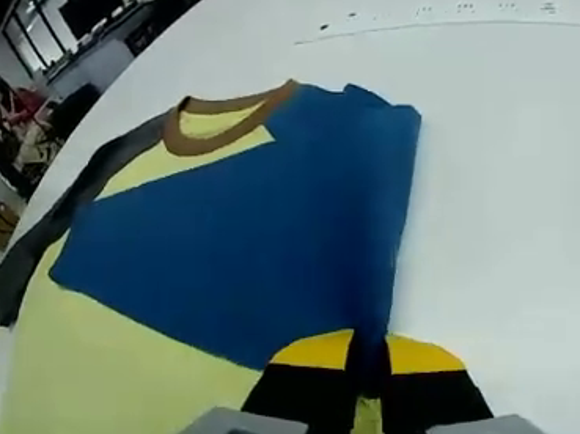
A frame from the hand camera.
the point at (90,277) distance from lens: 22 cm.
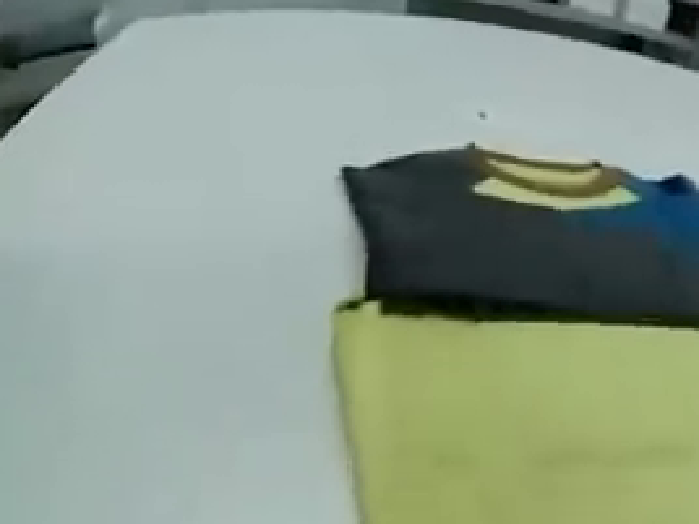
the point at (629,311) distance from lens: 28 cm.
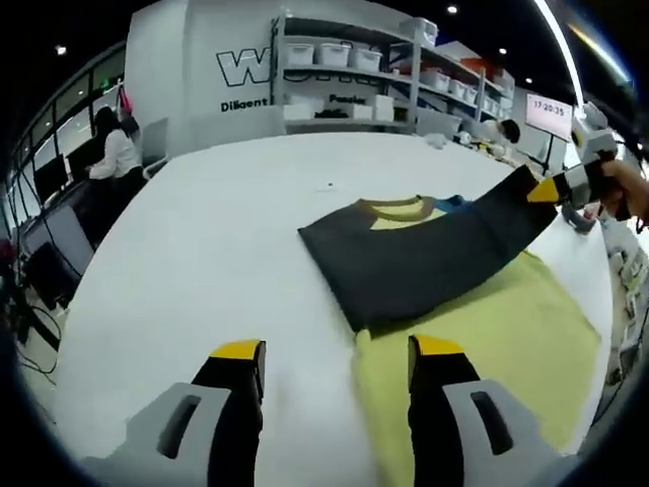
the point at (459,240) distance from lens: 22 cm.
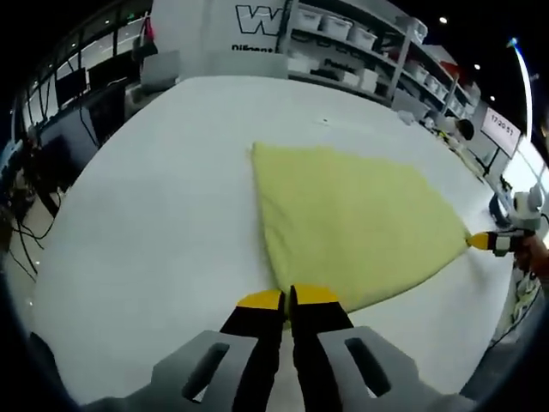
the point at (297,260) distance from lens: 14 cm.
